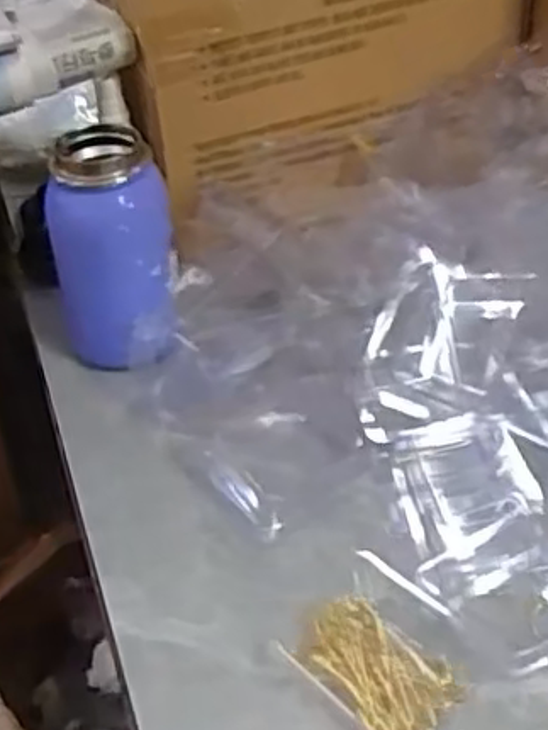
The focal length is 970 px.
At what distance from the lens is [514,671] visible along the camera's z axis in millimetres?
442

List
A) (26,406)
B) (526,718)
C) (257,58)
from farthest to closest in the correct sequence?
(26,406) → (257,58) → (526,718)

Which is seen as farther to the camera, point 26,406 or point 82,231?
point 26,406

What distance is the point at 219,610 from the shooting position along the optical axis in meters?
0.469

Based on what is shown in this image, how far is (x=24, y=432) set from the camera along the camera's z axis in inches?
46.19

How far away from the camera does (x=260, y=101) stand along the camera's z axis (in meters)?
0.651

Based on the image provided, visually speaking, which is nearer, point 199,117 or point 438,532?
point 438,532

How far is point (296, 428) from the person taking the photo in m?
0.554

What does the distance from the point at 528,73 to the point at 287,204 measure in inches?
7.18

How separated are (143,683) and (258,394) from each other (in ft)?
0.609

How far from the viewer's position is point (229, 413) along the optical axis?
56.5cm

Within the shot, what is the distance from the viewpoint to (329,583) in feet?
1.576

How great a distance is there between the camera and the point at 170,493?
0.531 m

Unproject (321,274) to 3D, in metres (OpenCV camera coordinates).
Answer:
(0.030, -0.059, 0.627)

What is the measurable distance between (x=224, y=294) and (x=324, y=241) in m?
0.082

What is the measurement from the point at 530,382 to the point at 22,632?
1.553 feet

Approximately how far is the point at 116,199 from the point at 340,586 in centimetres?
24.3

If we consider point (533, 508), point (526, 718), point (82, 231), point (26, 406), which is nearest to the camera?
point (526, 718)

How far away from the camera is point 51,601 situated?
2.665 feet

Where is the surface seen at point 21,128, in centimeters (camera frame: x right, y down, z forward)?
(-22.3, -20.9, 82.9)

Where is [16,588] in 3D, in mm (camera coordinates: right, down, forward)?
(-213, 184, 790)

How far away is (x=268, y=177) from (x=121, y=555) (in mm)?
313

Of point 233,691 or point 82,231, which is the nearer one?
point 233,691
